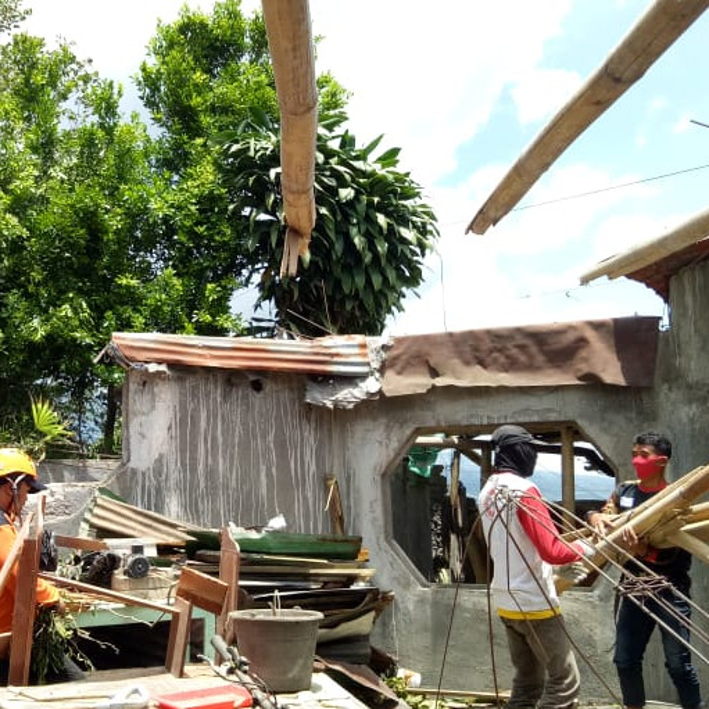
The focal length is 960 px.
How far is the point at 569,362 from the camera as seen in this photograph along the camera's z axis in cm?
874

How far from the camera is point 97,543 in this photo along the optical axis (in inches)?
271

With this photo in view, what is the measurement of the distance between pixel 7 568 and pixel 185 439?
4.64 meters

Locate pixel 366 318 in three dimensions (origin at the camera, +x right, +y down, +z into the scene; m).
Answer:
(0.21, -0.60, 15.98)

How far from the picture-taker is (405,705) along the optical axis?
787cm

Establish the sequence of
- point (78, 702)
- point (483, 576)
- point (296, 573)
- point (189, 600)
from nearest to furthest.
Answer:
point (78, 702), point (189, 600), point (296, 573), point (483, 576)

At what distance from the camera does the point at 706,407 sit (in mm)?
7908

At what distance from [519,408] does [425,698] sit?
2726mm

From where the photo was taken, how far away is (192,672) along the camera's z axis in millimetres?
5317

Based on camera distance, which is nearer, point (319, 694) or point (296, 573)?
point (319, 694)

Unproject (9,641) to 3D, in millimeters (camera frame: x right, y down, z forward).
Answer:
(-1785, 1484, 4948)

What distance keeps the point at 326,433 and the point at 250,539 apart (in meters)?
2.05

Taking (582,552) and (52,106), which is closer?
(582,552)

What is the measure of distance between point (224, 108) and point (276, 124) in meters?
2.58

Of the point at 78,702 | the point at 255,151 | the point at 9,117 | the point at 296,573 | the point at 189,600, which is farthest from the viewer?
the point at 9,117

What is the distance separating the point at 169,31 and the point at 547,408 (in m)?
15.4

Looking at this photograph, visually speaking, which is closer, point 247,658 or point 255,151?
point 247,658

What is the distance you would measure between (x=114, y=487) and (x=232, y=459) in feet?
3.85

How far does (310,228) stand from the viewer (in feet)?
10.5

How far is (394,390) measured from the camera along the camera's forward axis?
30.9 ft

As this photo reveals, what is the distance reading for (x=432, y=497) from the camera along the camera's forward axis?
14.9 metres

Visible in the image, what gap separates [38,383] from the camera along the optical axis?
18.6 meters

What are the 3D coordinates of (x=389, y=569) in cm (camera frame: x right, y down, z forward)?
(34, 210, 940)
